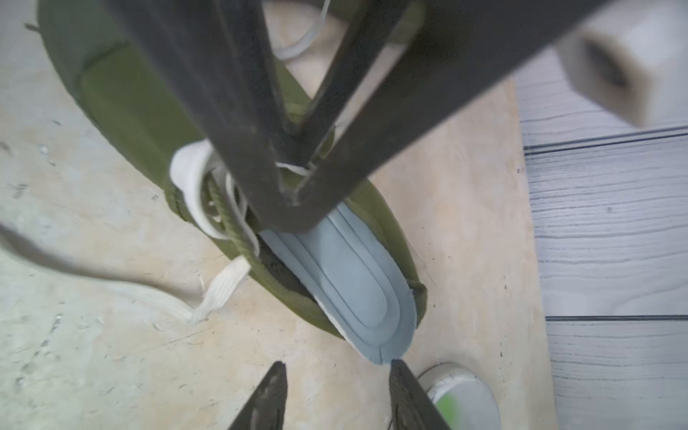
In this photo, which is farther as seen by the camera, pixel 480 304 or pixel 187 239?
pixel 480 304

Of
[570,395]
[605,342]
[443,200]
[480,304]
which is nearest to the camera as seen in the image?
[443,200]

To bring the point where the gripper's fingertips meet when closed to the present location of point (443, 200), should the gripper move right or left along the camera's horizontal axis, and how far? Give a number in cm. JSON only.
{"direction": "right", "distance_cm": 10.9}

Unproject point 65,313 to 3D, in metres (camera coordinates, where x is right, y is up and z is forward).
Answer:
(-0.150, -0.044, 0.131)

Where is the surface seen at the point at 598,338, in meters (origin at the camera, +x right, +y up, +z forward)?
(0.337, -0.134, 0.313)

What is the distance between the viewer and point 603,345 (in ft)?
1.02

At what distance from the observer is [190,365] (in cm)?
15.6

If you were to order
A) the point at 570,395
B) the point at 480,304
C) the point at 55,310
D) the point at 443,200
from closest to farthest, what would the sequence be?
1. the point at 55,310
2. the point at 443,200
3. the point at 480,304
4. the point at 570,395

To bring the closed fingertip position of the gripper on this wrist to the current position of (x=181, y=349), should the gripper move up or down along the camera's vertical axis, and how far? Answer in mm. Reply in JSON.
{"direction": "down", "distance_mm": 23}

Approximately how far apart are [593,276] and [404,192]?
0.943ft

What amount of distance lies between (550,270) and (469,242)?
17.2 centimetres

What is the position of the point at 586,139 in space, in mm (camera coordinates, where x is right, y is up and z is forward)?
(301, 100, 295)

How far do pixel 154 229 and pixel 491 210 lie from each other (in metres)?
0.33

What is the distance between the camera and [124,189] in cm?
14.3

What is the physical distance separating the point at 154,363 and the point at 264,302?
0.231 feet

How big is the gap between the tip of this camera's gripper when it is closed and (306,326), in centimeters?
10.2

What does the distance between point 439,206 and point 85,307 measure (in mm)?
282

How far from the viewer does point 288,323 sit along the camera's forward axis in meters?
0.18

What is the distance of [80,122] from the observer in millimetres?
135

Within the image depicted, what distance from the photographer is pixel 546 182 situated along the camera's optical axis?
32.8cm

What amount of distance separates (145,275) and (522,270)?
1.313ft

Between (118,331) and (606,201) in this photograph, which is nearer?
(118,331)

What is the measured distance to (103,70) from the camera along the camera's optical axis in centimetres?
11.7

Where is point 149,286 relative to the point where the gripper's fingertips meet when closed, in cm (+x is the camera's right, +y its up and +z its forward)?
(-11.7, 1.7, 5.2)

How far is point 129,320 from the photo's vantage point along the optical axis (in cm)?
14.3

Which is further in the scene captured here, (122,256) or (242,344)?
(242,344)

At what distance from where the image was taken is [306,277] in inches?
5.35
